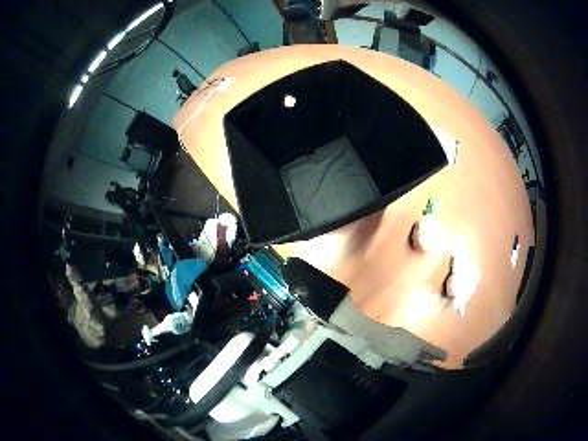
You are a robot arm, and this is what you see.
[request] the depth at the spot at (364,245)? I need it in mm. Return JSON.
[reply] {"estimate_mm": 366}
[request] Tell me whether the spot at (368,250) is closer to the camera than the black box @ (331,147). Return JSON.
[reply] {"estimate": true}
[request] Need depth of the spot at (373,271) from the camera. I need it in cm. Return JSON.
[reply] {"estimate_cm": 35}
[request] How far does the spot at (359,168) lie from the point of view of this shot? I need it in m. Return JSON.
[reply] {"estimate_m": 0.39}
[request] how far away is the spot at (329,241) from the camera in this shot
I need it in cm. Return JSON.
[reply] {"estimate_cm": 40}
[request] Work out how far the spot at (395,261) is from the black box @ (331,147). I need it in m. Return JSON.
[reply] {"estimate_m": 0.41}
